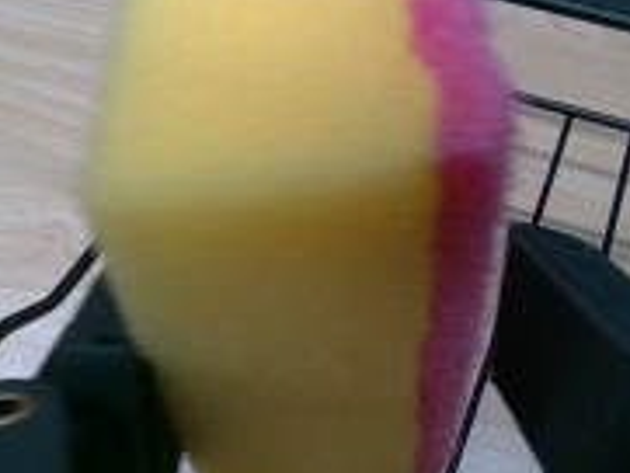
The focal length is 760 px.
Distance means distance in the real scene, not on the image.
(1) How far are the spot at x=74, y=227 and the spot at x=600, y=471 from each other?
Solution: They're about 7.3 inches apart.
(2) Where along the depth axis is the spot at x=60, y=443, counting from the camera?
Solution: The depth is 2.5 inches.
(3) What is the depth value of the spot at x=74, y=227?
Solution: Somewhere near 9.1 inches.
(4) Who's farther from the camera here, the spot at x=502, y=457 or the spot at x=600, y=471?
Solution: The spot at x=502, y=457 sits farther back.
(5) Tell me how far into the scene the spot at x=36, y=78 sits, measured from the camera.
Solution: I'd say 10.9 inches.
(6) What's the z-distance of the spot at x=527, y=182 from the camera?
Solution: 9.5 inches, roughly.
(7) Estimate how far from the lens the spot at x=513, y=19 is.
Solution: 11.7 inches or so.
(8) I'd like to know the distance between the spot at x=60, y=443 and the spot at x=527, y=182.
Solution: roughly 7.9 inches
